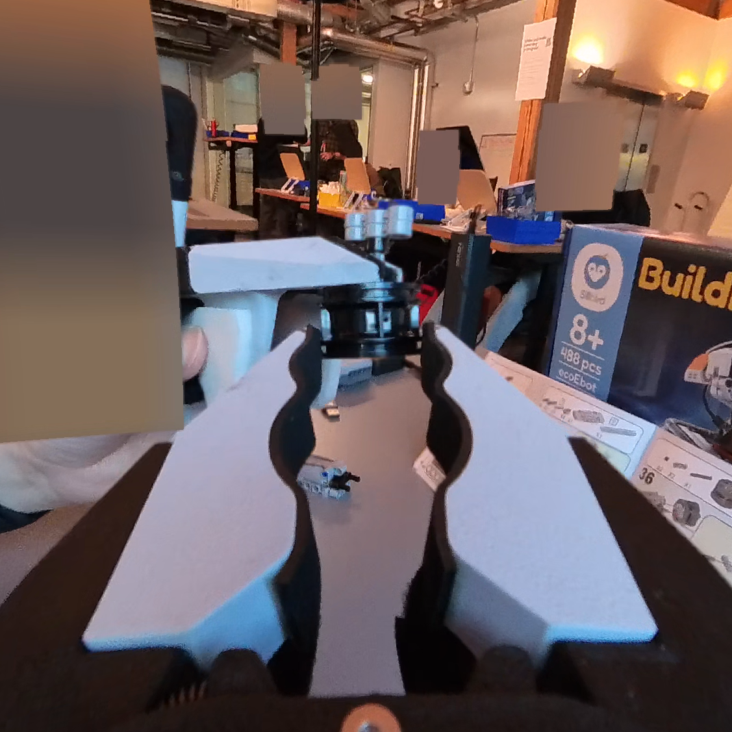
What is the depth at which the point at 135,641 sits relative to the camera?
6.3cm

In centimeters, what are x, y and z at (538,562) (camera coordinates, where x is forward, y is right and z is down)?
(7.0, 2.3, 2.7)

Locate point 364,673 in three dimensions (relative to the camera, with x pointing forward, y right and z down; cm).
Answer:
(27.4, -0.1, 16.3)

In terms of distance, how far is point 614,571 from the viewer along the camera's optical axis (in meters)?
0.069

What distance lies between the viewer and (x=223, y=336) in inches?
6.95

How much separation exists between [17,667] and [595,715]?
6.3cm

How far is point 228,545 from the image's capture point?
74 mm

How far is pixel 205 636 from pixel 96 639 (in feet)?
0.042

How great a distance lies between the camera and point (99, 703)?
5.7cm

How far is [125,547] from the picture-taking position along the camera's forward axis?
0.244 feet

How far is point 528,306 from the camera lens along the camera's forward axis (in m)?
2.775

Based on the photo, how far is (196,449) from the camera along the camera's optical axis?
0.092 m

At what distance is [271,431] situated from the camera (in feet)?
0.313

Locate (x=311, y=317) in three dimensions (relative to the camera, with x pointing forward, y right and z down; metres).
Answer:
(0.196, -0.020, -0.017)
